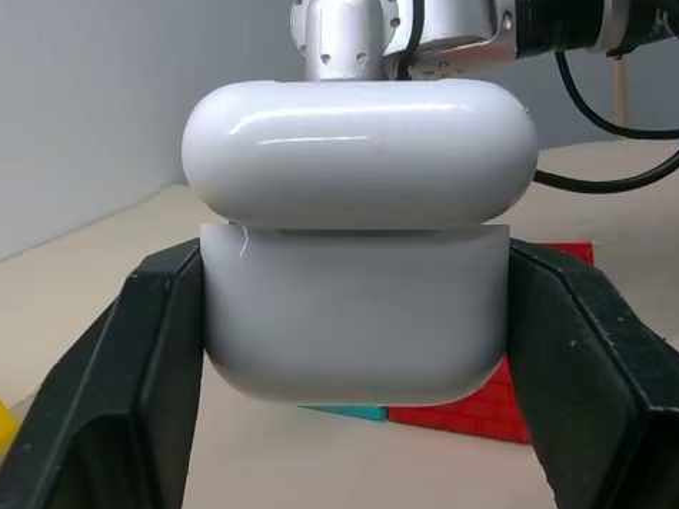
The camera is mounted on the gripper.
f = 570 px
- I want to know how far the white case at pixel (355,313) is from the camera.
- ~86 millimeters
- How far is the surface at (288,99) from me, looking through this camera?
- ~77 millimeters
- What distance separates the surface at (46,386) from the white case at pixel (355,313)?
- ~44 millimeters
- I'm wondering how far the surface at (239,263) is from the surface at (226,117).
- ~23 millimeters
